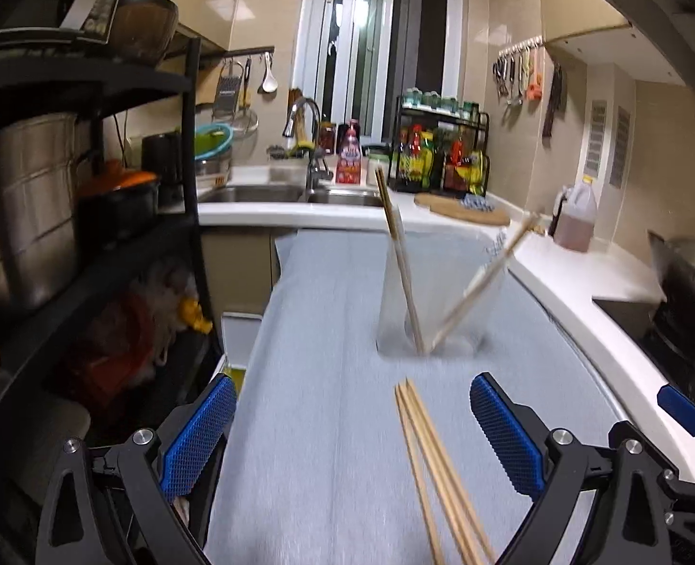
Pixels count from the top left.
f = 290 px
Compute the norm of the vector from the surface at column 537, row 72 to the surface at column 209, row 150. 122.6 cm
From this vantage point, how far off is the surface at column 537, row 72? 64.1 cm
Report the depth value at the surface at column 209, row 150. 96.6 cm
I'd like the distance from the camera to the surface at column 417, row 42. 102.1 cm
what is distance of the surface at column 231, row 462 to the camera 21.8 cm
